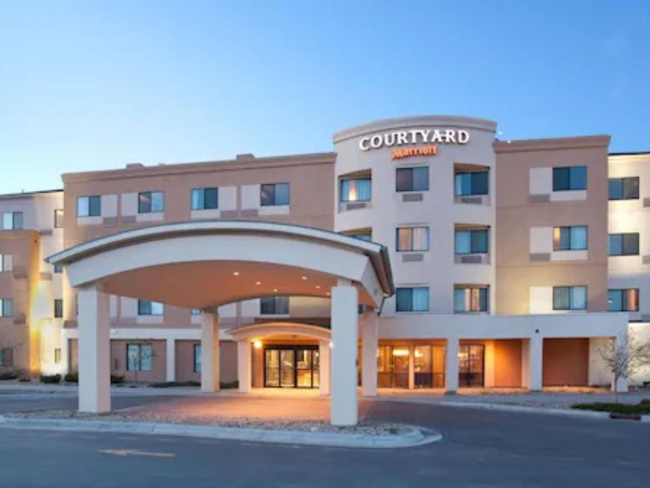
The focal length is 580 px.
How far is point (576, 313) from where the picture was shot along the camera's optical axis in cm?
3075

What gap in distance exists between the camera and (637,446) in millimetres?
15287

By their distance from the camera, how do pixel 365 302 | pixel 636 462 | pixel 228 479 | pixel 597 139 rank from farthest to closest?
pixel 597 139
pixel 365 302
pixel 636 462
pixel 228 479

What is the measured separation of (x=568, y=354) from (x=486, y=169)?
11178 mm

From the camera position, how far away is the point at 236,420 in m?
18.5

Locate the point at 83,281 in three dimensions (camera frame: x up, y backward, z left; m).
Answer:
(-1.24, -18.90, 7.93)

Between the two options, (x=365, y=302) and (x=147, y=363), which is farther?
(x=147, y=363)

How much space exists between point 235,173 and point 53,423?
20.5 meters

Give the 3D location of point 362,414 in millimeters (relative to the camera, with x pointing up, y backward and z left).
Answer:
(-6051, -20535, -1336)

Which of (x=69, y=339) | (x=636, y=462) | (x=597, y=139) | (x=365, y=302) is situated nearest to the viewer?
(x=636, y=462)

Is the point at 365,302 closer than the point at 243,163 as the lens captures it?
Yes

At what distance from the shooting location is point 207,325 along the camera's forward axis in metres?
29.0

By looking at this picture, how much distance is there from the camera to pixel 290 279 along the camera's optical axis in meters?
20.8

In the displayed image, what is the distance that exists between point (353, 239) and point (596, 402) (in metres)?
14.7

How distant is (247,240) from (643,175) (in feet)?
84.4

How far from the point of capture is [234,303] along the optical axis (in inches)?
1357

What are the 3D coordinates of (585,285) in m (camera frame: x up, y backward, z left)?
(-2.26, -31.19, -14.09)

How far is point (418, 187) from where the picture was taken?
32.0 m

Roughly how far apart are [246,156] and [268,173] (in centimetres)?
273

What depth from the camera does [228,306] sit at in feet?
114

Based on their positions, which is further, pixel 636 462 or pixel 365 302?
pixel 365 302

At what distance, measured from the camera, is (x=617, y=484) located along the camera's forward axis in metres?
11.2

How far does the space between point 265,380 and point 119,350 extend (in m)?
10.5
